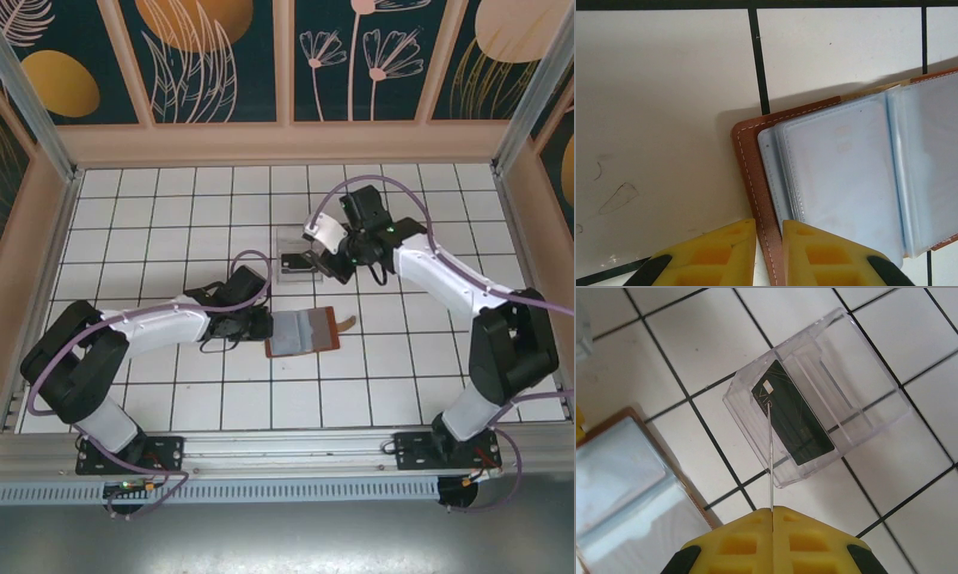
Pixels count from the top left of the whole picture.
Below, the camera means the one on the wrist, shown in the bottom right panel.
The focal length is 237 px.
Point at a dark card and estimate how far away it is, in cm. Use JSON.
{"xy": [794, 422], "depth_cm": 19.7}
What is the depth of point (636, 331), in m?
0.237
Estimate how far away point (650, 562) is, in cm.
19.9
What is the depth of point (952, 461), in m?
0.245
